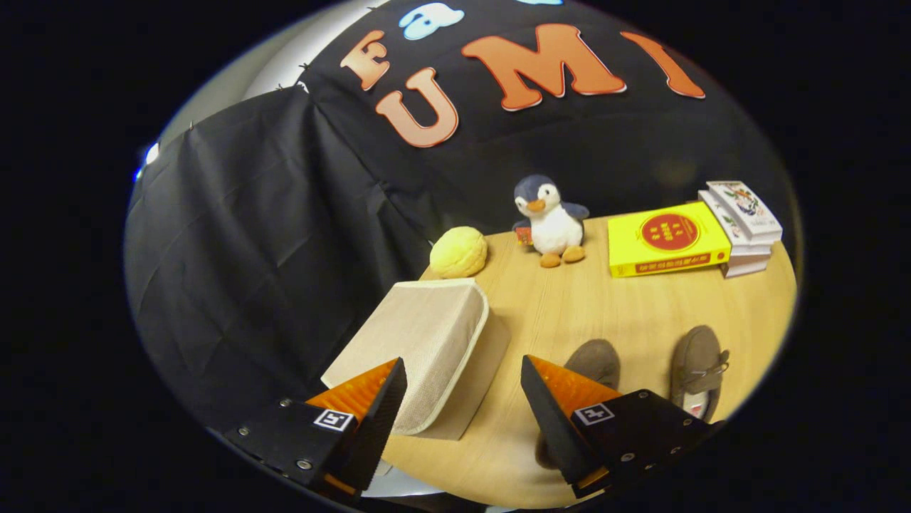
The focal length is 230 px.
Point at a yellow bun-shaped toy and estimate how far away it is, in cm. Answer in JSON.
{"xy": [459, 251], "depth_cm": 59.4}
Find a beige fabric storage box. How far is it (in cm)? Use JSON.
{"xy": [420, 349], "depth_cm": 27.5}
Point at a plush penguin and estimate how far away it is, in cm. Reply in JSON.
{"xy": [551, 221], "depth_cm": 47.8}
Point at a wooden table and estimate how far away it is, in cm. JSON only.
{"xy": [569, 299], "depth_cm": 42.6}
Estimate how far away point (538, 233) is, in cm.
50.9
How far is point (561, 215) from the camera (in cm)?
46.9
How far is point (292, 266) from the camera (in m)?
0.759
